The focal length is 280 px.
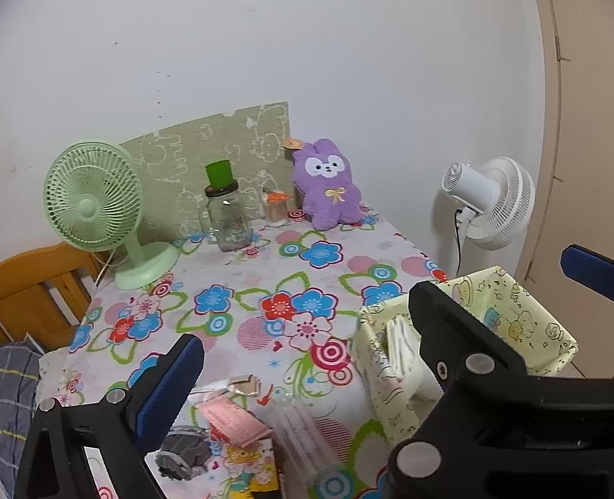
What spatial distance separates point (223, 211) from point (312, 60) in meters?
0.414

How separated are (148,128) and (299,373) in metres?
0.604

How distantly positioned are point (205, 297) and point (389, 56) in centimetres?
72.3

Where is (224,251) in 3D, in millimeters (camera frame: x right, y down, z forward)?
(-180, 3, 595)

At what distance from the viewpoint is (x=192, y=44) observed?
47.3 centimetres

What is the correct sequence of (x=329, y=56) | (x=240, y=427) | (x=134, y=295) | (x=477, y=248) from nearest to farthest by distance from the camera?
(x=240, y=427) < (x=134, y=295) < (x=329, y=56) < (x=477, y=248)

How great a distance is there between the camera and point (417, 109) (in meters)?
0.689

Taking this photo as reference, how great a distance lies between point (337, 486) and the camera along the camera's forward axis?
0.196 metres

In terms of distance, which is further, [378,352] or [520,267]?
[520,267]

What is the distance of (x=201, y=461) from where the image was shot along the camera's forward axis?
22.4 cm

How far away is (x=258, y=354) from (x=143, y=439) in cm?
30.1

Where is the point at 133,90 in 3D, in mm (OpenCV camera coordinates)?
(-400, -367, 481)

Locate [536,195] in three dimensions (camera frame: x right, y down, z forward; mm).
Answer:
(993, -246, 914)

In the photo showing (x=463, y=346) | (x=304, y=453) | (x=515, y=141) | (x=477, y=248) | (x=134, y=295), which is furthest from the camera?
(x=477, y=248)

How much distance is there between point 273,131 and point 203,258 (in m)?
0.334

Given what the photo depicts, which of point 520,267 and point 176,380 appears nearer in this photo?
point 176,380

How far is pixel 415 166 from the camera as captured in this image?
30.49 inches

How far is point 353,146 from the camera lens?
70.1 cm

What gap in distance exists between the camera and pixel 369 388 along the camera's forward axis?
25.5 centimetres

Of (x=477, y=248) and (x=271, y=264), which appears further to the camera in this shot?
(x=477, y=248)

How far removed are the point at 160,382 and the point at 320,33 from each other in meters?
0.728

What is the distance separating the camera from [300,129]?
64.7 cm

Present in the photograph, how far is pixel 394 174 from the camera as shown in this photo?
2.525ft
